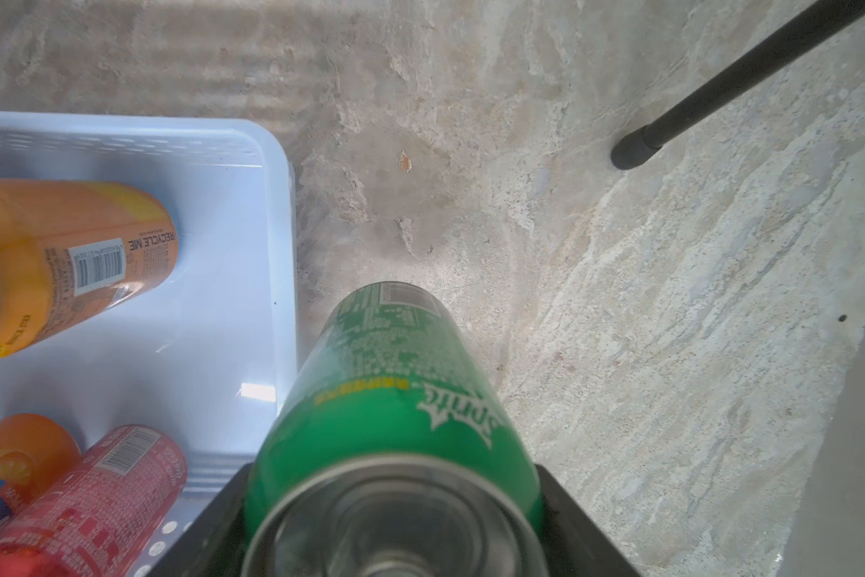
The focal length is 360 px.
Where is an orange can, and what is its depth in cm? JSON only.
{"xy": [15, 256], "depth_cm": 13.0}
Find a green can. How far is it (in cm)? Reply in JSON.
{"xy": [432, 440], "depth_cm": 6.4}
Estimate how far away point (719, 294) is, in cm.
25.4
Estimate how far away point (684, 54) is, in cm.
22.2
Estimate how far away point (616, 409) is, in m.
0.27
